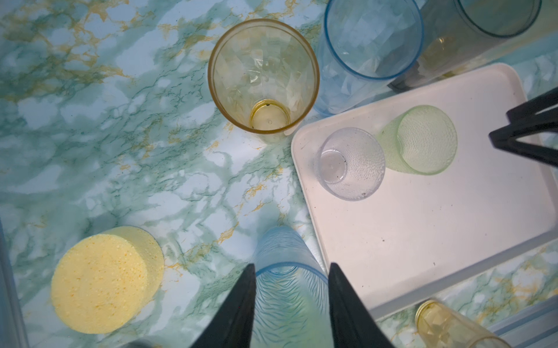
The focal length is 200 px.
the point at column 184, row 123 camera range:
274mm.
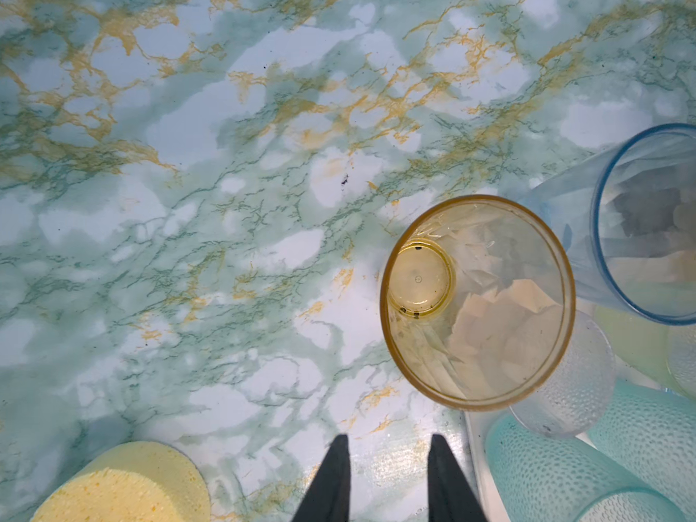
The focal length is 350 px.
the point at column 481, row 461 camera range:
276mm.
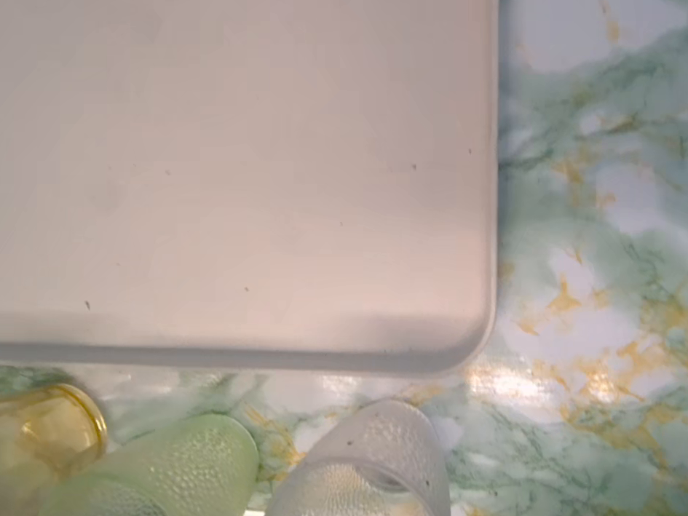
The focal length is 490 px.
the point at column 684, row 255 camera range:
202mm.
